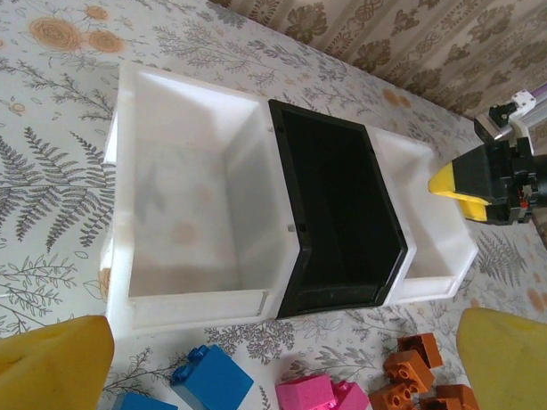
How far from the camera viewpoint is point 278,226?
0.262m

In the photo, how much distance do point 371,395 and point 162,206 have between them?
0.827 feet

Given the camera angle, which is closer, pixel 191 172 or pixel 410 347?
pixel 191 172

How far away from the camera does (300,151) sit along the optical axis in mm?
377

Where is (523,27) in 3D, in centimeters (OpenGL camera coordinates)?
(42.5, 30.2, -57.8)

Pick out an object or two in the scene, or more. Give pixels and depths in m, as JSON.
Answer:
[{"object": "blue lego", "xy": [212, 381], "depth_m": 0.224}, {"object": "pink lego", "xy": [318, 394], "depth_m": 0.257}]

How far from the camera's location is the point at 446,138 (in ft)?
2.142

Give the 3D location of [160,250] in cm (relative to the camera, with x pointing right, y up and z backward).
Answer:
(-8.9, -3.6, -27.5)

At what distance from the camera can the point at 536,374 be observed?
6.6 cm

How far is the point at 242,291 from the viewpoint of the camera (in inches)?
9.83

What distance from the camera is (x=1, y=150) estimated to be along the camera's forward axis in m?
0.250

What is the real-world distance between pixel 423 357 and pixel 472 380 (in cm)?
28.4

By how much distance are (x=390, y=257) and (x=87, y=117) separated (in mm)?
295

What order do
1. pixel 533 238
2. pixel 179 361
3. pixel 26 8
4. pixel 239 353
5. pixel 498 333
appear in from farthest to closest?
pixel 533 238 → pixel 26 8 → pixel 239 353 → pixel 179 361 → pixel 498 333

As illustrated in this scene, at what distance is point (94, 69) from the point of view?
321 millimetres

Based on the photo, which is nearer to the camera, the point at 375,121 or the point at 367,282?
the point at 367,282

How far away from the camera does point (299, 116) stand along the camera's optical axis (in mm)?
320

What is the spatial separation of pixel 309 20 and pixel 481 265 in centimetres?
45.1
